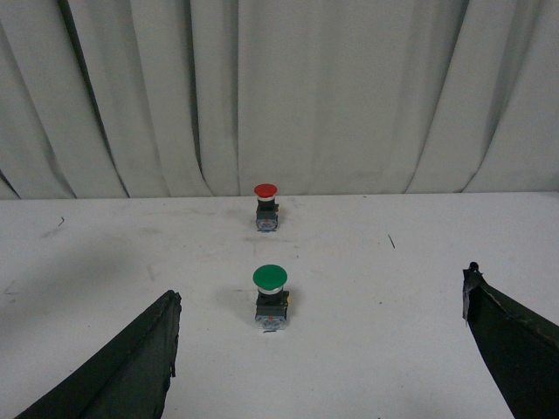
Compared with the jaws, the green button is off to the left.
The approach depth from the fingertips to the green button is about 221 millimetres.
